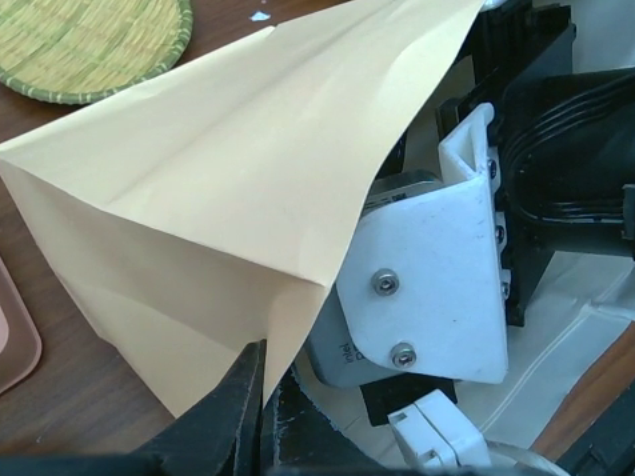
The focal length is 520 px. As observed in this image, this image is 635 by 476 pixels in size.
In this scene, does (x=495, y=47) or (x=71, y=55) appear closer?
(x=495, y=47)

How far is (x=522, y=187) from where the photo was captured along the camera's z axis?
0.158 metres

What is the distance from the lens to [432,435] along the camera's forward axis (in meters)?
0.112

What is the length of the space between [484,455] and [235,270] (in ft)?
0.233

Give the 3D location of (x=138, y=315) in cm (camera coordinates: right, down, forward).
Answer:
(-6.5, 2.8, 18.5)

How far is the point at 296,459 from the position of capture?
0.072 m

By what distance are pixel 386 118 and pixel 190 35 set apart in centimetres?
38.4

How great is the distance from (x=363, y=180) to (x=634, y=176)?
0.082 meters

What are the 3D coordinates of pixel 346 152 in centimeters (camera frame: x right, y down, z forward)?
(0.6, -1.9, 11.8)

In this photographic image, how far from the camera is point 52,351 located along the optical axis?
0.340m

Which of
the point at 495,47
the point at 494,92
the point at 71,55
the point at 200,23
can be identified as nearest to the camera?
the point at 494,92

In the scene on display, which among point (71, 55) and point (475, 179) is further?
point (71, 55)

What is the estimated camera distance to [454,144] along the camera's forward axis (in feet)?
0.402

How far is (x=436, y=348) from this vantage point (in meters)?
0.113

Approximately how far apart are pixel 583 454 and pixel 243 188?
1.112 feet

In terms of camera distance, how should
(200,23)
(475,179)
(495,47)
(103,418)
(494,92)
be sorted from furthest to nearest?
1. (200,23)
2. (103,418)
3. (495,47)
4. (494,92)
5. (475,179)

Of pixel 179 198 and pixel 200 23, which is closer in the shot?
pixel 179 198

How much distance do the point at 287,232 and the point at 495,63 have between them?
102 millimetres

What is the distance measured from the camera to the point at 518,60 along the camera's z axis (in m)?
0.165

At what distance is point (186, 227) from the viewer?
0.445 ft

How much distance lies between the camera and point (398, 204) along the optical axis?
0.339ft

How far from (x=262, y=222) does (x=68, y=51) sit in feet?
1.332

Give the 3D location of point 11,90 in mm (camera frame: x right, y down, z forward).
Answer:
(-256, -124, 430)
